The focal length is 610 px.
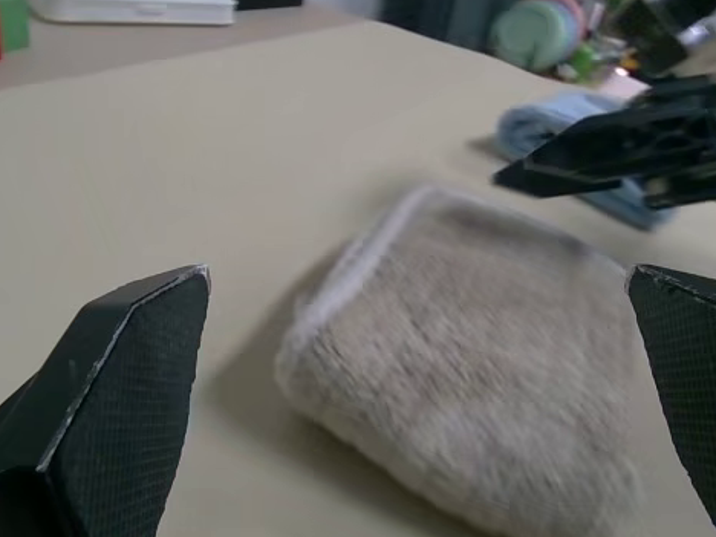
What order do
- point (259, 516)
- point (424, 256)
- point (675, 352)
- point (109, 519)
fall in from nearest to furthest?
1. point (109, 519)
2. point (675, 352)
3. point (259, 516)
4. point (424, 256)

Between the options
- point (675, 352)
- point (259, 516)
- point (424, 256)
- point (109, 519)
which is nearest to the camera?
point (109, 519)

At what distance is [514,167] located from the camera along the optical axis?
0.30 meters

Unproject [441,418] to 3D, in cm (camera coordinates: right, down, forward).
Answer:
(2.4, 4.4, 17.8)

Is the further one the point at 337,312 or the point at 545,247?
the point at 545,247

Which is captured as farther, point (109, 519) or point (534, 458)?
point (534, 458)

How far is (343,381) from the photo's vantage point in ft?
0.59

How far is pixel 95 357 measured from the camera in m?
0.07

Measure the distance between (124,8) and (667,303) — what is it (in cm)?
60.1

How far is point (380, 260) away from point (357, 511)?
0.09 meters

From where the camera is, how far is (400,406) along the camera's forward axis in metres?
0.18

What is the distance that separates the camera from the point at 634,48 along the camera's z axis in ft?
0.96

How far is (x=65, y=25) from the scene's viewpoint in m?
0.54

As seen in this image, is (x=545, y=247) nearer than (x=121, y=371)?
No

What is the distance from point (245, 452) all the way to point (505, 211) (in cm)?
17.0

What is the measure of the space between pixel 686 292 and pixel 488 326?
12.8 centimetres

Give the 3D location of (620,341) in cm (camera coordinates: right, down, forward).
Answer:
(9.7, 2.7, 22.2)

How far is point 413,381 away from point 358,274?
0.05m

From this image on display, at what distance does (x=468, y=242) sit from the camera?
261 millimetres

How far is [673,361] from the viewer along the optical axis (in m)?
0.09

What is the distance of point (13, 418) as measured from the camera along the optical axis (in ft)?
0.20

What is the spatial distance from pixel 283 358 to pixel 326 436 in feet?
0.10

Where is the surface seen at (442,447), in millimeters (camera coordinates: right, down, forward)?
(24, 51, 173)
